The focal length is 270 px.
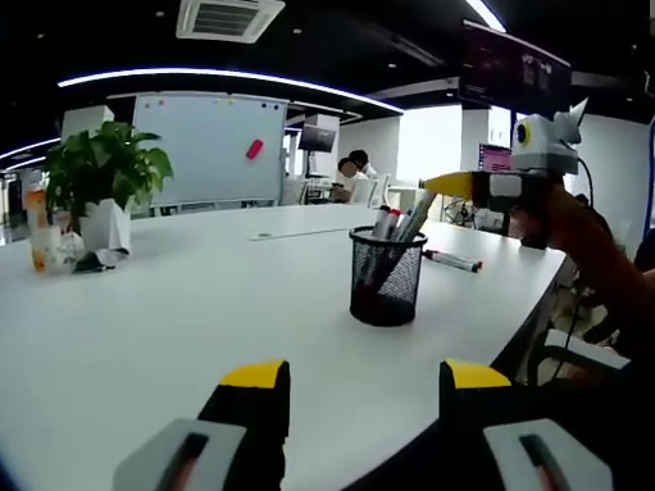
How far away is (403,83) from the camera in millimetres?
4417

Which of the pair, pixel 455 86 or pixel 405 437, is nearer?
pixel 405 437

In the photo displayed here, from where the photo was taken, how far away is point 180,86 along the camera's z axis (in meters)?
3.781

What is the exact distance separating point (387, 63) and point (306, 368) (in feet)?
15.057

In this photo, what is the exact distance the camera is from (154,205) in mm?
1193

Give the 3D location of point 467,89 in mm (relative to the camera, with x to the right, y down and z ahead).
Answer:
(514, -602, 805)

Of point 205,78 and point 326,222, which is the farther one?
point 205,78

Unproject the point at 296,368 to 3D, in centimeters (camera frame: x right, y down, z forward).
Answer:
(-3.0, 11.0, 22.5)

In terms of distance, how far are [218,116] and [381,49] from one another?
311.3cm

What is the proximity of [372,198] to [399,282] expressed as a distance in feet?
10.944

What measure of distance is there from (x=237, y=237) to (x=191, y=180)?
841 mm

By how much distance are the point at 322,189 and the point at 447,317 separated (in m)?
3.827

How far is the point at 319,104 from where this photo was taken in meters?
5.759

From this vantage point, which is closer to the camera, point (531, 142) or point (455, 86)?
point (531, 142)

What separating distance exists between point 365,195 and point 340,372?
10.533ft

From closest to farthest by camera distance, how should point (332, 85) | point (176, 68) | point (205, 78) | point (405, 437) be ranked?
point (405, 437), point (176, 68), point (205, 78), point (332, 85)

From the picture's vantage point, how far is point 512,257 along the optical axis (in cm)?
56.0

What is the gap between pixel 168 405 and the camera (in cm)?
16.0

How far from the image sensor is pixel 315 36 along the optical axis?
2787 millimetres

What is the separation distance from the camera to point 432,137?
4.882 metres

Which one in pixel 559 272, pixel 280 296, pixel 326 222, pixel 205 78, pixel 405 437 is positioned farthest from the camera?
pixel 205 78

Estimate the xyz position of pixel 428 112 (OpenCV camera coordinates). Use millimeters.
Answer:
(2045, -2798, 4873)

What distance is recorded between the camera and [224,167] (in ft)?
4.474
